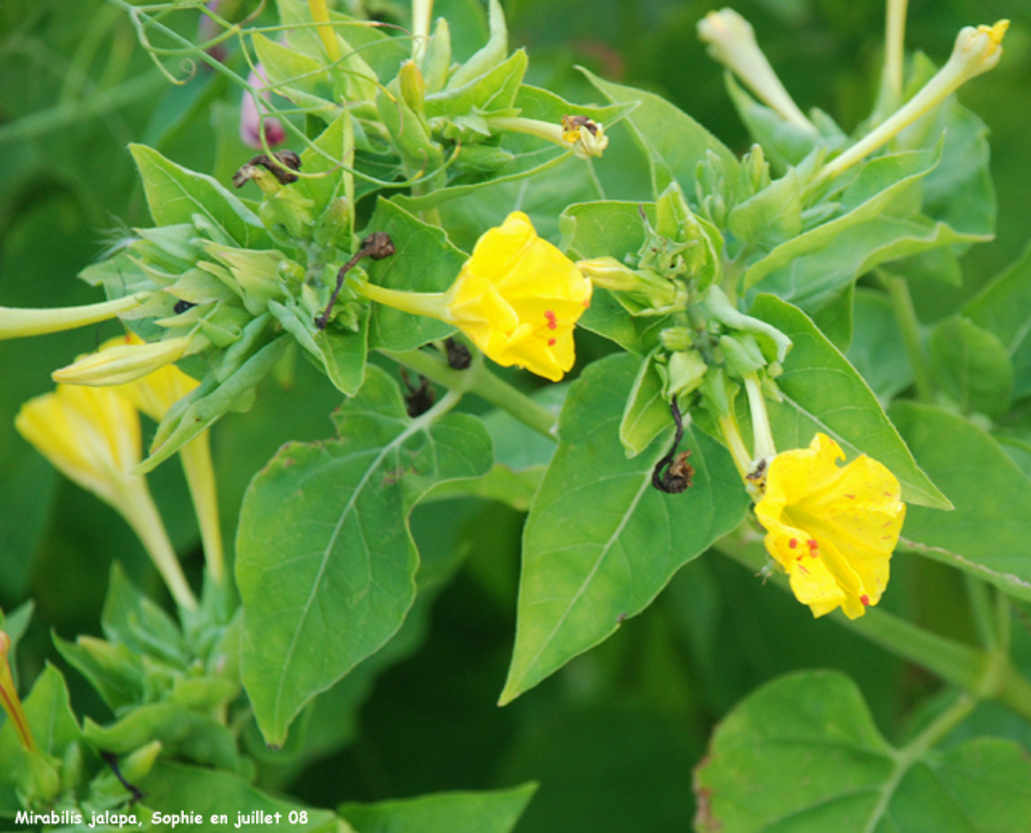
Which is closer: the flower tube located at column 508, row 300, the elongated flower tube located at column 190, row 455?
flower tube
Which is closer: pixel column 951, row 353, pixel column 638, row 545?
pixel column 638, row 545
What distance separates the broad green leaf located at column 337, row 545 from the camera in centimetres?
27.3
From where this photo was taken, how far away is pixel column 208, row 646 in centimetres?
29.9
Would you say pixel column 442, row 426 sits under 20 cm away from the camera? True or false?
false
